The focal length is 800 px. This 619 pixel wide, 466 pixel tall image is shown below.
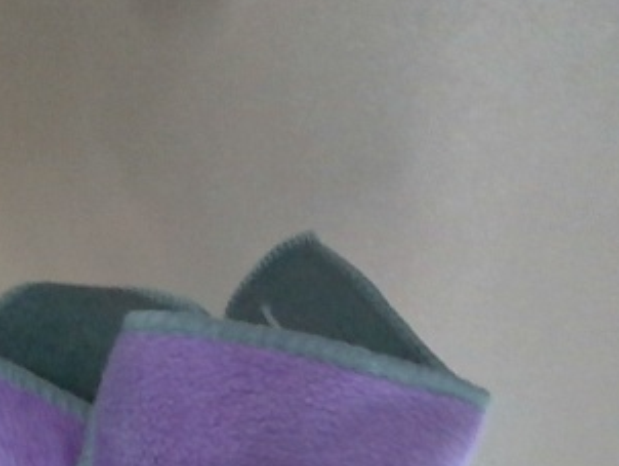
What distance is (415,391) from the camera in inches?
6.33

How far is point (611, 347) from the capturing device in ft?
1.593

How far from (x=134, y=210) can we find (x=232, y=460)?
0.999 ft

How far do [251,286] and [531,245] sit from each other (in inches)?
10.28

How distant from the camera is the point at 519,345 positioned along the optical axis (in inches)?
19.37

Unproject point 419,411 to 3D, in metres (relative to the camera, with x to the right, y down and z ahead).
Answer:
(0.022, 0.037, 0.161)

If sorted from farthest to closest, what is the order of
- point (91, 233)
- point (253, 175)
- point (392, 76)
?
point (91, 233)
point (253, 175)
point (392, 76)

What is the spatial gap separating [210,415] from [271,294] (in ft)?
0.190

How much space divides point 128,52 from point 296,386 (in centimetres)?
26.2

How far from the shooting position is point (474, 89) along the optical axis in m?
0.377

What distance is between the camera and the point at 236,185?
427mm

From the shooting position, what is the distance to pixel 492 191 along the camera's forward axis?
1.365 feet

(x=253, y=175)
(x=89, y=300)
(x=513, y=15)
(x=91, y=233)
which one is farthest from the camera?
(x=91, y=233)

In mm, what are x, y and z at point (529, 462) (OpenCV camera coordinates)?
(161, 168, 575)

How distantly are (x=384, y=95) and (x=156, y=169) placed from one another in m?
0.126

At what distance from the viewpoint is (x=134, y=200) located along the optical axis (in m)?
0.440

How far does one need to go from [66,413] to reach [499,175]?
285 millimetres

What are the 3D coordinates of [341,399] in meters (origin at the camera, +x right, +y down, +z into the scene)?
(0.006, 0.034, 0.159)

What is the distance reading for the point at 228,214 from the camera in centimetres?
44.1

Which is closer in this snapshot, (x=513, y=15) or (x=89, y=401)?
(x=89, y=401)

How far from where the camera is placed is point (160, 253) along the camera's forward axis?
0.465 meters

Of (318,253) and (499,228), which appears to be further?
(499,228)

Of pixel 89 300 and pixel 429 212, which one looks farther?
pixel 429 212
